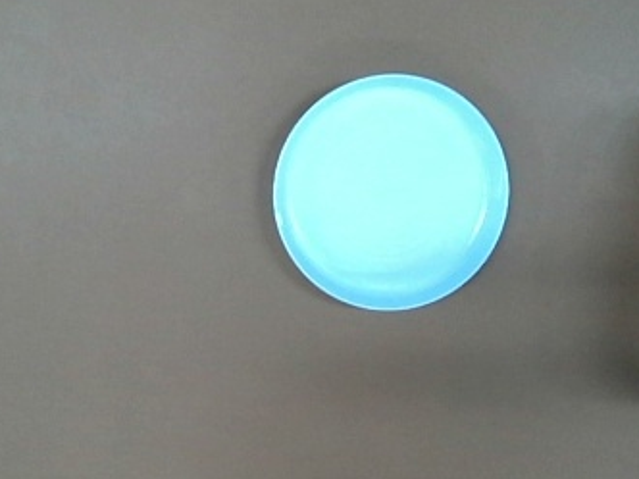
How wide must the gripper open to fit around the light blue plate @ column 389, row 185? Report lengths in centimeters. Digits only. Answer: 18.6
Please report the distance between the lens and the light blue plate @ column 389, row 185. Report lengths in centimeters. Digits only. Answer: 60.3
